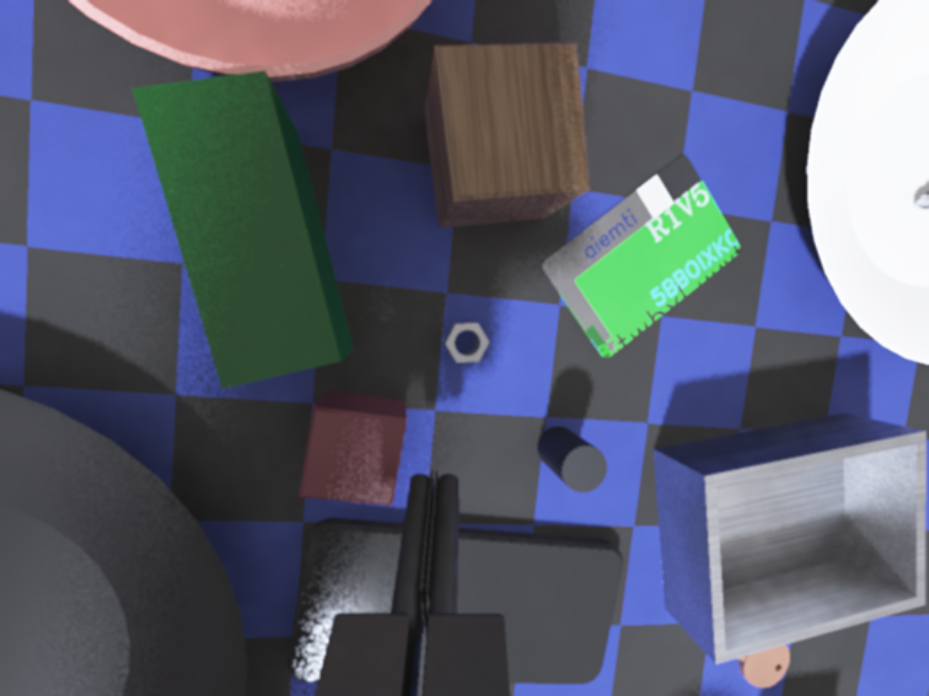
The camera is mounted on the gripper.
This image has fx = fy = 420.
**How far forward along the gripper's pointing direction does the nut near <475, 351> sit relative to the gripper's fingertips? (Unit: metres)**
0.053 m

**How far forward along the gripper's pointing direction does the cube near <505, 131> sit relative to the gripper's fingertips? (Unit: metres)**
0.049 m

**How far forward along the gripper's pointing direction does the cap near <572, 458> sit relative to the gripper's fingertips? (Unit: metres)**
0.020 m

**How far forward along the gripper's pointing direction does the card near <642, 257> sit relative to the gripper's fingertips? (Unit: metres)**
0.088 m

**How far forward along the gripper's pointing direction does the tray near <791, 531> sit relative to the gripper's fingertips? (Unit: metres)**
0.040 m

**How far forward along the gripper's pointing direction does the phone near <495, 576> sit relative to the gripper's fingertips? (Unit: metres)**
0.009 m

